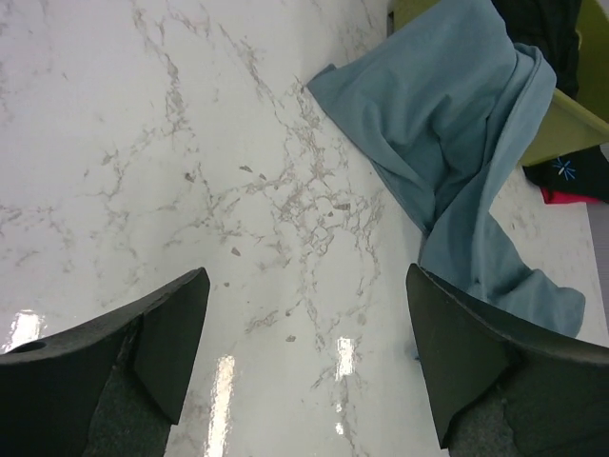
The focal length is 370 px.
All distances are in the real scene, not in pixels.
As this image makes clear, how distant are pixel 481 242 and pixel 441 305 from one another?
358 mm

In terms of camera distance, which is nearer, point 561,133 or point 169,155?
point 169,155

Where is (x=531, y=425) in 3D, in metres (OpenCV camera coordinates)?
(0.040, 0.035, 0.066)

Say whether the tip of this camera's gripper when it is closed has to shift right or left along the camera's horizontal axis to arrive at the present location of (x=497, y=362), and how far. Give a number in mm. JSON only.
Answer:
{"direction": "right", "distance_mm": 41}

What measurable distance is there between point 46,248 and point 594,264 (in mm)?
912

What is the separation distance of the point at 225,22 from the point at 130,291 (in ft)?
1.052

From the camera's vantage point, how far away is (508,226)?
623mm

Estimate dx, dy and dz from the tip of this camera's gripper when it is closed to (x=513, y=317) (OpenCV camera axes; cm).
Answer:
(5.2, 0.3, -5.7)

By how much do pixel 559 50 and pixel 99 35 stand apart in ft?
2.075

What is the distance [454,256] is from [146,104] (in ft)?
1.270

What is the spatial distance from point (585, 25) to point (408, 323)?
1.996ft

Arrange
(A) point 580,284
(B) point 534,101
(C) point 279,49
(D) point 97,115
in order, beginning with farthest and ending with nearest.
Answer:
(A) point 580,284, (C) point 279,49, (B) point 534,101, (D) point 97,115

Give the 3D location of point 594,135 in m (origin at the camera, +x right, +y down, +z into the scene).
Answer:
(0.408, -0.135, 0.528)

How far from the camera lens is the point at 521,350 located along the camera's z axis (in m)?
0.070

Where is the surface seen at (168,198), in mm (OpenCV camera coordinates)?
(-133, -30, 351)

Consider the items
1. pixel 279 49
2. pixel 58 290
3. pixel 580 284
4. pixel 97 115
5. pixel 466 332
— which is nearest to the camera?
pixel 466 332

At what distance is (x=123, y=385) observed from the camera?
0.082m

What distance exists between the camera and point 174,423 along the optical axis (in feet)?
0.376

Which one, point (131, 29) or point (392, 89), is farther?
point (392, 89)

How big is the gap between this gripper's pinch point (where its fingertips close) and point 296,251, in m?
0.258

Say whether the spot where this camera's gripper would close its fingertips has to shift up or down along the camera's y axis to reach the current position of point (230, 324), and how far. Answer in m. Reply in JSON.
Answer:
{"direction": "down", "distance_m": 0.071}

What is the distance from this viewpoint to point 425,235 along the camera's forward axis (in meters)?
0.512

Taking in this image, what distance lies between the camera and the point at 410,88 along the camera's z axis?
1.411 feet

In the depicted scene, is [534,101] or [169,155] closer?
[169,155]

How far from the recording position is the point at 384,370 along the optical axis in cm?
42.9

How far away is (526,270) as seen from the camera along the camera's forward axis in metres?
0.575

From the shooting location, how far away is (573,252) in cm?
71.4
